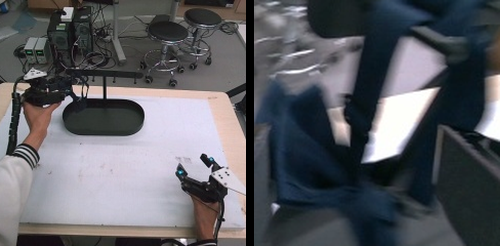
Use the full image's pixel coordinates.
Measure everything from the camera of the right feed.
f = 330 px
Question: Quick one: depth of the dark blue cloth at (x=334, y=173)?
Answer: 0.156 m

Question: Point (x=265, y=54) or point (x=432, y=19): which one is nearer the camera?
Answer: point (x=432, y=19)

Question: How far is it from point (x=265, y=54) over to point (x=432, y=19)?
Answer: 1.721 m

